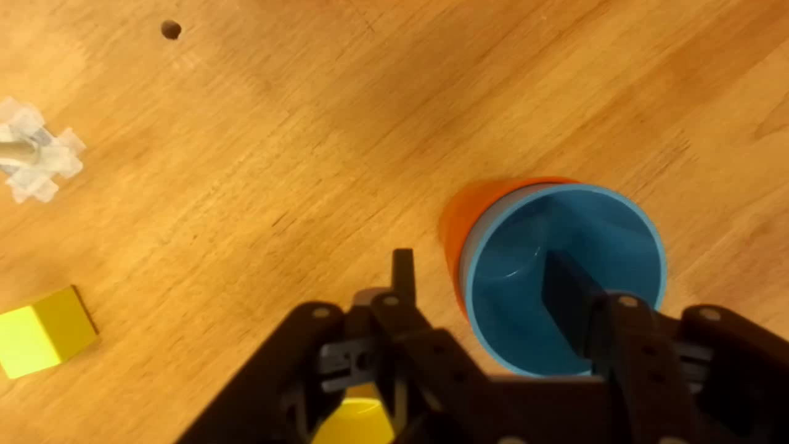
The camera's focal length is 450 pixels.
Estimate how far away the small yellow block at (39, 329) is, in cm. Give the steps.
True span ≈ 3.3 cm
Endpoints: (30, 305), (54, 365)
Span in the image = √((54 − 30)² + (365 − 305)²) = 65 px
Distance from the camera = focal length × true span ÷ span in the image = 450 × 3.3 ÷ 65 = 22.8 cm
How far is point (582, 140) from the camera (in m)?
0.26
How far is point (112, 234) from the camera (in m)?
0.25
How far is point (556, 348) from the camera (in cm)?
18.8
